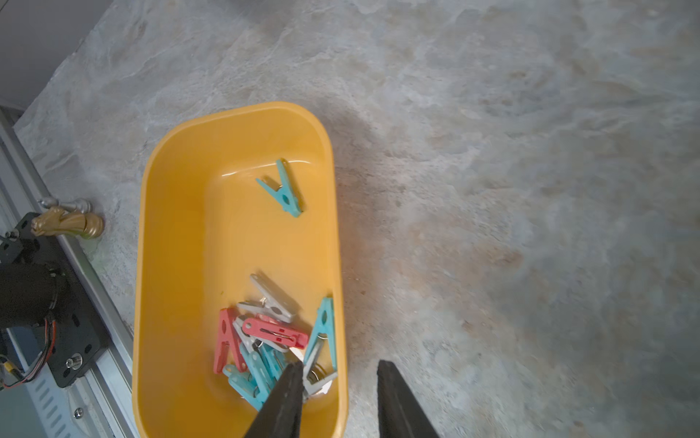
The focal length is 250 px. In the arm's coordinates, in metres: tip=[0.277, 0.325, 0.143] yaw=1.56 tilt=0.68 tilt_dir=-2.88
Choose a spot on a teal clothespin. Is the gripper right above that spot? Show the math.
Teal clothespin: at (283, 195)
Going straight down, the gripper lands at: (370, 322)
Gap right in the picture ≈ -0.082 m
Gap up in the picture ≈ 0.107 m
Picture right, in the arm's axes = (cos(yaw), sin(yaw)) = (cos(1.56), sin(1.56)) = (0.011, 1.000)
Picture up, in the arm's axes = (-sin(yaw), cos(yaw)) = (-1.000, 0.011)
Move = gap right · picture right + gap up · picture up = -0.082 · (0.011, 1.000) + 0.107 · (-1.000, 0.011) = (-0.108, -0.081) m
Goal = tip + move = (0.277, 0.325) + (-0.108, -0.081) = (0.169, 0.244) m
Distance to move = √((-0.108)² + (-0.081)²) = 0.135 m
Lined up (within 0.02 m)? 0.135 ≥ 0.02, so no
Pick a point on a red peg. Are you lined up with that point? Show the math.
Red peg: at (283, 335)
Going straight down, the gripper lands at: (370, 322)
Gap right in the picture ≈ -0.074 m
Gap up in the picture ≈ -0.011 m
Picture right, in the arm's axes = (cos(yaw), sin(yaw)) = (cos(1.56), sin(1.56)) = (0.011, 1.000)
Picture up, in the arm's axes = (-sin(yaw), cos(yaw)) = (-1.000, 0.011)
Move = gap right · picture right + gap up · picture up = -0.074 · (0.011, 1.000) + (-0.011) · (-1.000, 0.011) = (0.010, -0.074) m
Goal = tip + move = (0.277, 0.325) + (0.010, -0.074) = (0.287, 0.251) m
Distance to move = √(0.010² + (-0.074)²) = 0.075 m
Lined up (within 0.02 m)? 0.075 ≥ 0.02, so no
